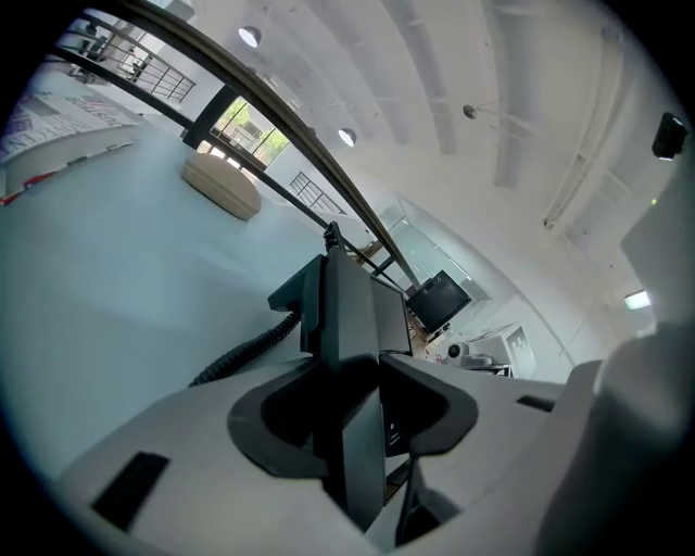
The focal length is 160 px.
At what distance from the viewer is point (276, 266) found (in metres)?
0.26

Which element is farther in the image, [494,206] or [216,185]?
[494,206]

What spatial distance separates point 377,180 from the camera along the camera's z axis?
399.5 cm

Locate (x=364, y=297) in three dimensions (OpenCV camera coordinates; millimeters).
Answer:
(11, 15, 119)

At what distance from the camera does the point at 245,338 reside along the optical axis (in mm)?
127

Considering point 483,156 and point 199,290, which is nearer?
point 199,290

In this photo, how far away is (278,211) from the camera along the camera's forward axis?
18.97 inches

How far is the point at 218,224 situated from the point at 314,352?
0.23 metres

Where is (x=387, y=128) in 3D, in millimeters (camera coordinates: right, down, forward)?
(1055, -4084, 3545)

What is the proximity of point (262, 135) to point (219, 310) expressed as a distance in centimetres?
731.4

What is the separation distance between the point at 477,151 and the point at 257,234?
407.3cm

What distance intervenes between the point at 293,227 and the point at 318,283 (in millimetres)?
441

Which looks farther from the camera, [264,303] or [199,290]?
[264,303]

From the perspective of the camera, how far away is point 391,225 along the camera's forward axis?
5154mm

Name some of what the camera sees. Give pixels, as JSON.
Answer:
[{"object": "black coiled cord", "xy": [244, 352]}]

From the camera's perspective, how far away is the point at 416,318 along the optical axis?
1433mm

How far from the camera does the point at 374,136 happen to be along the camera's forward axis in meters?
4.11

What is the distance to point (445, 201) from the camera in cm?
291.5
